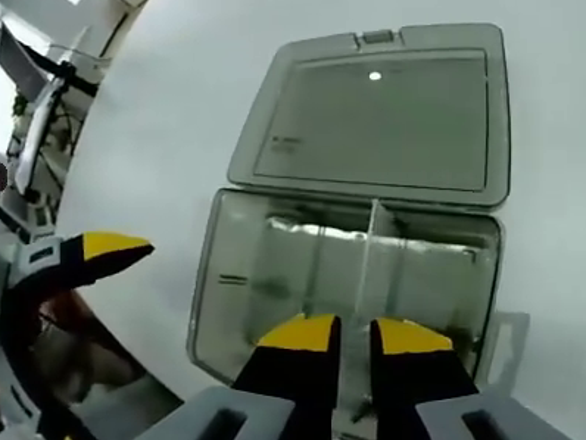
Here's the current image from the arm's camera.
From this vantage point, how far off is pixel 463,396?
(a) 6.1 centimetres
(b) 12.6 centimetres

a

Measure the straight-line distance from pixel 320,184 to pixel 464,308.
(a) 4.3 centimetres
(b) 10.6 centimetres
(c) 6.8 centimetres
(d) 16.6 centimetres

b

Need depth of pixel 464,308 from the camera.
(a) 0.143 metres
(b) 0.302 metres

a

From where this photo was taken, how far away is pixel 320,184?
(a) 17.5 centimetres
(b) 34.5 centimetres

a

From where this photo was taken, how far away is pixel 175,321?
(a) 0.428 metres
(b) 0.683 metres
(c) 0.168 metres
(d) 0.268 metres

d

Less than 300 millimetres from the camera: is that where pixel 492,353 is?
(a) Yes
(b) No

a

